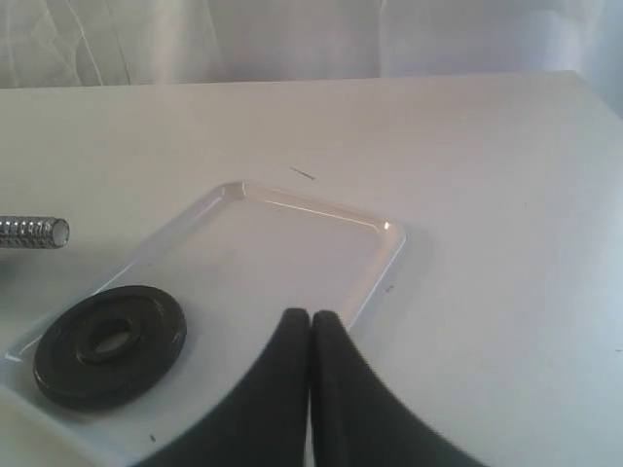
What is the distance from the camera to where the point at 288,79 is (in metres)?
0.713

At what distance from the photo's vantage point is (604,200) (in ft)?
1.328

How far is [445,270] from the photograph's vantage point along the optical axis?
0.355 metres

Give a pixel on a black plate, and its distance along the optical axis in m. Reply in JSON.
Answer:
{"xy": [109, 345], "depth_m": 0.327}

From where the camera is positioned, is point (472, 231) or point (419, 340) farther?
point (472, 231)

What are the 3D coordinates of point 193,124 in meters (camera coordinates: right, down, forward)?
(-0.149, -0.112, 0.617)

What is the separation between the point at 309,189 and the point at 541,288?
0.220 meters

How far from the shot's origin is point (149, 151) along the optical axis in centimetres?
56.4

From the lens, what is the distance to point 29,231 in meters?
0.341

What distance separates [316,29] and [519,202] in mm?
387

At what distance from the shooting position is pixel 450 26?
63.1 centimetres

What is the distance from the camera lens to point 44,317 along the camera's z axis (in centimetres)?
35.5

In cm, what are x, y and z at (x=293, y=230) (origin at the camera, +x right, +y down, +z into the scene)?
(-1.4, 1.6, 41.3)

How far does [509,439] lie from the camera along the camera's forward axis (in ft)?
0.822

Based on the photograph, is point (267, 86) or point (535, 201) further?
point (267, 86)

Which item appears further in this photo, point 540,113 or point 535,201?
point 540,113

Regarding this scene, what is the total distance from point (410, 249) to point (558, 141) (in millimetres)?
229

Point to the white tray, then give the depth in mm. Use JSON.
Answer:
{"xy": [321, 219], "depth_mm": 421}

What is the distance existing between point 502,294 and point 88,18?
67.9cm
